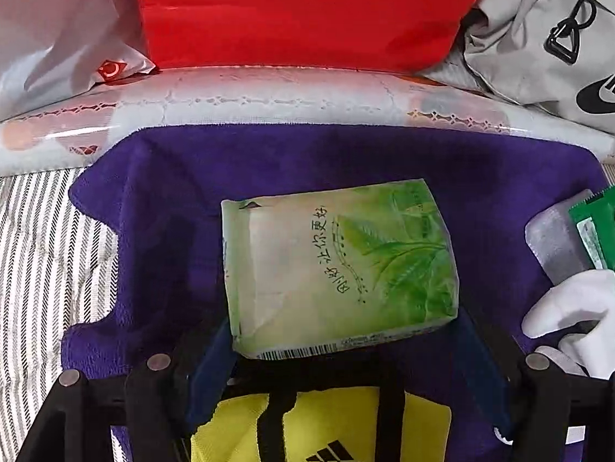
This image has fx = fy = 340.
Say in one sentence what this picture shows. A green-and-white soft pack with Chinese writing on it is seen above a purple cloth, with dark gripper parts in the foreground.
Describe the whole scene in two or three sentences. A pack with a green leaf design is near the middle, over a purple cloth on a striped fabric surface. A shiny patterned roll, a red item and parts of other bags lie along the top. Dark gripper parts and a yellow item with black straps are at the bottom, and a white glove-like object is at the right.
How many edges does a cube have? A cube has 12 edges.
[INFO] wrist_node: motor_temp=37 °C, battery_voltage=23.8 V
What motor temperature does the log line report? The log line reports a motor temperature of 37 °C.
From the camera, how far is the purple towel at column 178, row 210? 14.3 centimeters
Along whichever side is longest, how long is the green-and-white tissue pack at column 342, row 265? 7.4 centimeters
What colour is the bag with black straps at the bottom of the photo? Bright yellow
